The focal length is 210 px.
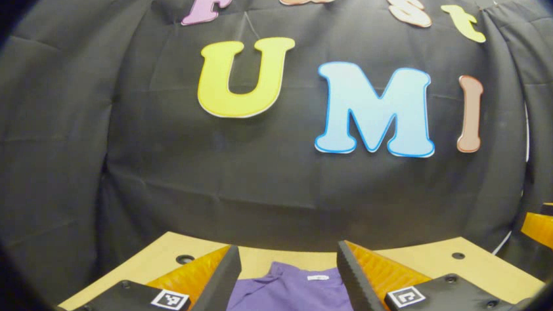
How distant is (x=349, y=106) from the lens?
0.629 m

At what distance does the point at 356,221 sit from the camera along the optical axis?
64.1 cm

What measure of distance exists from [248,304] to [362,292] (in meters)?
0.437

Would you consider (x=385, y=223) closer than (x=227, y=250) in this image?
No

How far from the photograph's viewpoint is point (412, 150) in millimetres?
592

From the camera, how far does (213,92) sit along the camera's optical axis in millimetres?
718

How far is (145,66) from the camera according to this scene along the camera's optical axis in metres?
0.776

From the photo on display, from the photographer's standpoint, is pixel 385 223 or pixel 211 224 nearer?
pixel 385 223

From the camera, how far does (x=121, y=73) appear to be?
2.622 ft

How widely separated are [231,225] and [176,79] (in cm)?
68.5

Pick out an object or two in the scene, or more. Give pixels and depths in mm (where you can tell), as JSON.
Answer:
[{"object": "pale wooden tabletop", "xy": [459, 271]}, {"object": "small white tag", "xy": [318, 277], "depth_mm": 484}]

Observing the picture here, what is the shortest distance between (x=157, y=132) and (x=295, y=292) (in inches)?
31.20

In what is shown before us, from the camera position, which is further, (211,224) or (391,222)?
(211,224)

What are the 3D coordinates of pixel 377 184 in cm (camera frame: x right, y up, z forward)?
(32.7, -10.8, 62.3)

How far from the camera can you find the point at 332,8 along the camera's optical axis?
64.4 cm

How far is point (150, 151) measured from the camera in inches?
29.88

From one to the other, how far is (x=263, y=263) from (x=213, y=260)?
55.4cm

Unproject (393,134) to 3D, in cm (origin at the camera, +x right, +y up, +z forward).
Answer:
(38.1, 7.8, 60.5)
